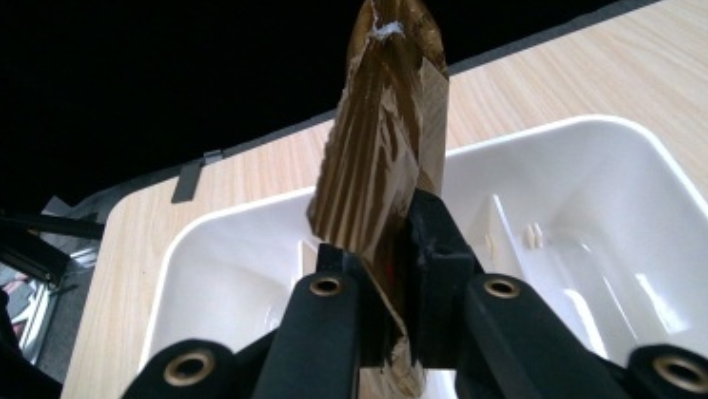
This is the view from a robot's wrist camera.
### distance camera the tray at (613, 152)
7.6 inches.

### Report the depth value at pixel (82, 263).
52.0 inches.

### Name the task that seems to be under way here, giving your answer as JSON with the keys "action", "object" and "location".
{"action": "holding with a gripper", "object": "shiny brown and gold wrapper or packet", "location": "above a white divided tray on a table"}

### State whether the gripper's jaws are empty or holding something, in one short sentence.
The gripper's jaws are holding something.

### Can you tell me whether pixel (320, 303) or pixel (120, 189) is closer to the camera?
Pixel (320, 303).

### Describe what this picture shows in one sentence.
A black two-fingered gripper holds a shiny brown and gold packet over a white plastic tray with dividers, which sits on a light wood-grain table.

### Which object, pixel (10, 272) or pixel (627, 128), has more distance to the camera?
Pixel (10, 272).

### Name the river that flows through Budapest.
The Danube

